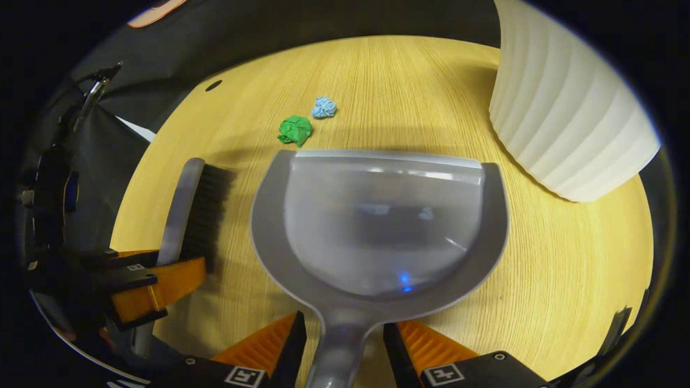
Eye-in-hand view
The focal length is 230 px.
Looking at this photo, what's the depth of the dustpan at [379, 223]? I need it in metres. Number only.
0.173
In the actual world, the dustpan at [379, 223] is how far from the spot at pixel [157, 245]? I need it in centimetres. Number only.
30.5
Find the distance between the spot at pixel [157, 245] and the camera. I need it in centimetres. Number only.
23.7
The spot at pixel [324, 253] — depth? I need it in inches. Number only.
6.6
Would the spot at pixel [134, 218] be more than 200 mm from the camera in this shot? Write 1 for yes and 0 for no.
1
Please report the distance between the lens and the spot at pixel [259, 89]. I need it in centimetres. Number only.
37.0
